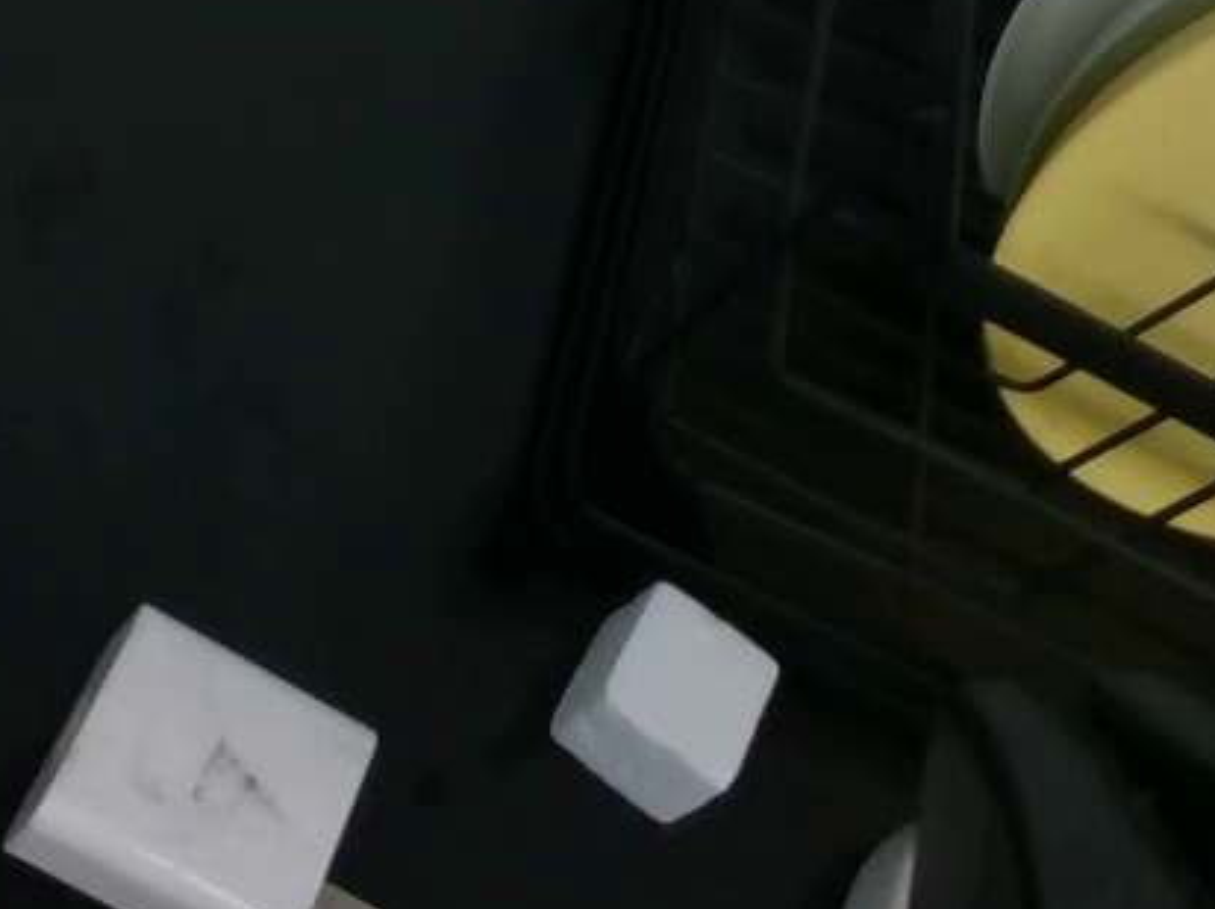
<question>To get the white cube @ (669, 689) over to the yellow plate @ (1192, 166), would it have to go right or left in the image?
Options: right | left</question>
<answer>right</answer>
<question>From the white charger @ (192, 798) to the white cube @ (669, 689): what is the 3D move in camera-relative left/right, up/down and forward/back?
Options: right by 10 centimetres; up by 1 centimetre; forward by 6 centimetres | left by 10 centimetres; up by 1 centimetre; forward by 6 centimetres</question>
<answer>right by 10 centimetres; up by 1 centimetre; forward by 6 centimetres</answer>
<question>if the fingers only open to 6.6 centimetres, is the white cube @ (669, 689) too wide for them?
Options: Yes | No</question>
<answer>No</answer>
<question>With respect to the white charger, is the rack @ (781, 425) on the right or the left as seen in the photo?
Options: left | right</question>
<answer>right</answer>
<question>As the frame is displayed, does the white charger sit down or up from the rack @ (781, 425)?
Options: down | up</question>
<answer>down</answer>
